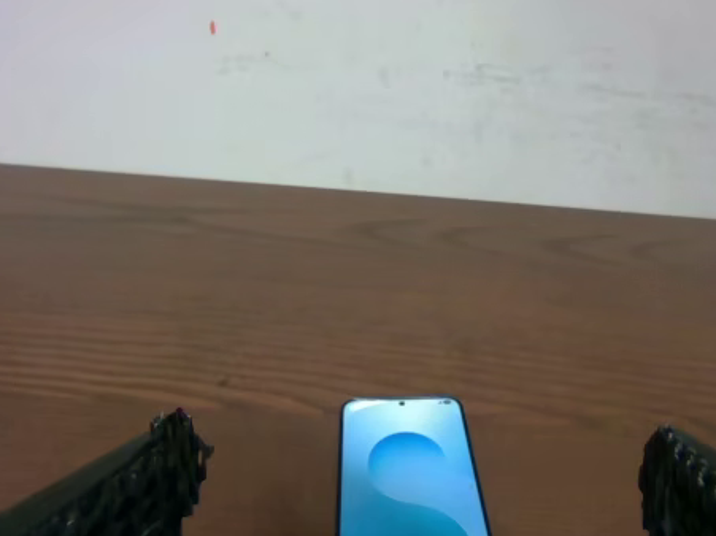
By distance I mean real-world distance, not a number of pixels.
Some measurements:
> Compute the norm of the vector from the point at (210, 381) to the point at (377, 224).
25.6 cm
> In this picture, how far from the camera is the point at (110, 178)?
62.2 cm
> depth from camera for the point at (40, 436)
30.7 cm
> Find the distance between the point at (210, 381) and the camera.
34.5 cm
> What depth would a depth sensor at the camera report for the point at (535, 438)?
30.2 cm
> Is the point at (377, 224) less than 40 cm out from the lens?
no
